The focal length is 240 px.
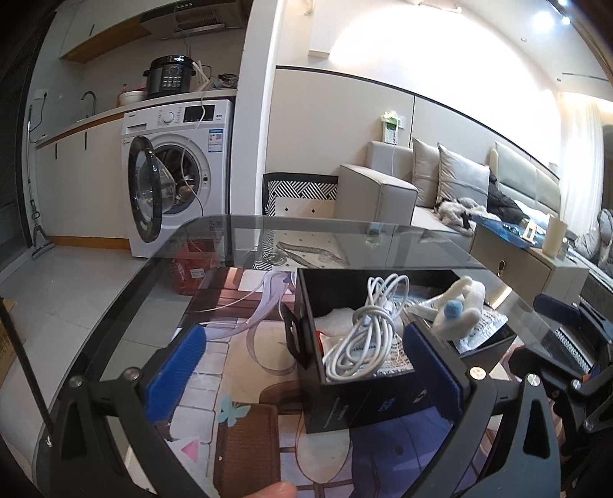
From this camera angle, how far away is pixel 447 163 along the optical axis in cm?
119.7

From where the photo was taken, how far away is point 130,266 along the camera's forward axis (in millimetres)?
1085

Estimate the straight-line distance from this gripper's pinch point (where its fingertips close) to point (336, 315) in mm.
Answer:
94

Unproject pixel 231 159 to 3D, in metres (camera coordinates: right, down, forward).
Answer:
(-0.345, -0.449, 1.010)

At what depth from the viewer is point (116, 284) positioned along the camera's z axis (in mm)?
927

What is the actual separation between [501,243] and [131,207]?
165.8 cm

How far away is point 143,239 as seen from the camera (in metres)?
0.901

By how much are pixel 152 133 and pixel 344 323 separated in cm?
118.6

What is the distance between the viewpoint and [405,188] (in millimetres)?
890

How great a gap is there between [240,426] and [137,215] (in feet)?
3.796

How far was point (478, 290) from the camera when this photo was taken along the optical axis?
14.0 cm

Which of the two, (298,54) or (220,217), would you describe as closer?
(220,217)

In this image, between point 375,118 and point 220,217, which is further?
point 375,118

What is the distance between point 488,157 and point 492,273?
1.916 meters

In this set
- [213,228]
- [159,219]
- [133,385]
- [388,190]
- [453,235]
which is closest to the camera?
[133,385]

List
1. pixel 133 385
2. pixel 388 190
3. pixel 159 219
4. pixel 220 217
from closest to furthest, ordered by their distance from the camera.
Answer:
pixel 133 385 < pixel 220 217 < pixel 159 219 < pixel 388 190

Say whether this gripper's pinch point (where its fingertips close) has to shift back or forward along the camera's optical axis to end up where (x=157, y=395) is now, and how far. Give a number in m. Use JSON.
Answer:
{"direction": "back", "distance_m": 0.074}

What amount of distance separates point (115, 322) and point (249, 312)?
17.7 cm

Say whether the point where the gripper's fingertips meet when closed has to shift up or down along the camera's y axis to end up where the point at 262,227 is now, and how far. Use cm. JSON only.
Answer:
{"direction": "up", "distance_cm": 9.6}

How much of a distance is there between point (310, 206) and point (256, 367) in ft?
5.110

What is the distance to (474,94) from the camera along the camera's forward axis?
4.311 ft

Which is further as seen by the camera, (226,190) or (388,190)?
(226,190)

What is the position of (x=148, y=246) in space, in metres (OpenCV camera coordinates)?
(-0.874, -0.047, 1.099)

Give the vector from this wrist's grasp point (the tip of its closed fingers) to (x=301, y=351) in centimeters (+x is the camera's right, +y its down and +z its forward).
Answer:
(-0.2, 3.4, 2.6)

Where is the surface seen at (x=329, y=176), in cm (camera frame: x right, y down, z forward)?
(17.0, -54.9, 158.6)

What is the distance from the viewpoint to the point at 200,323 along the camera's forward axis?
0.229 m

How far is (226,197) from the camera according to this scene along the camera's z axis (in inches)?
43.82
